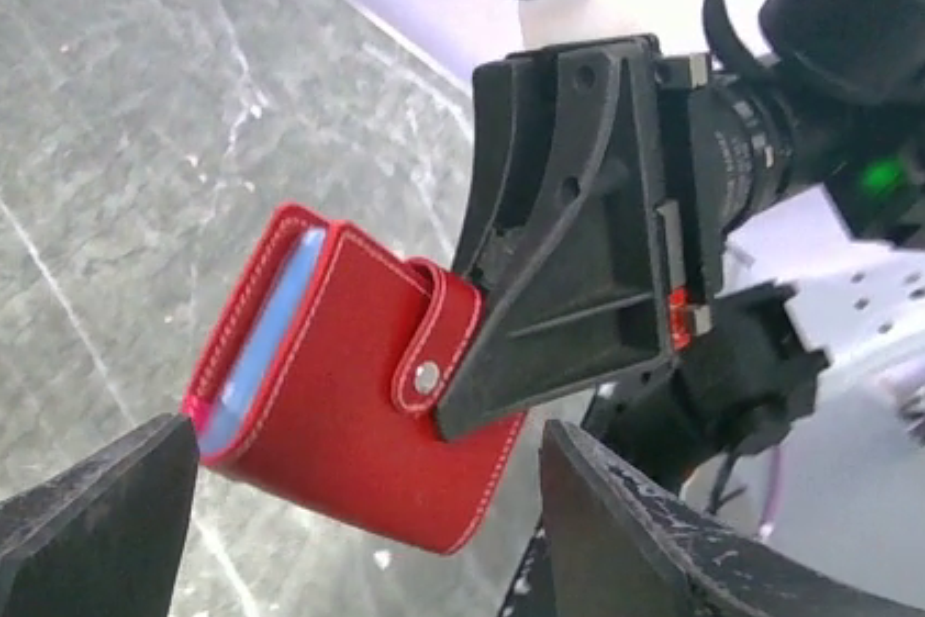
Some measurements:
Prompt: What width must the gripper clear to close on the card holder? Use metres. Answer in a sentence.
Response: To fit around the card holder, the fingers should spread 0.075 meters.

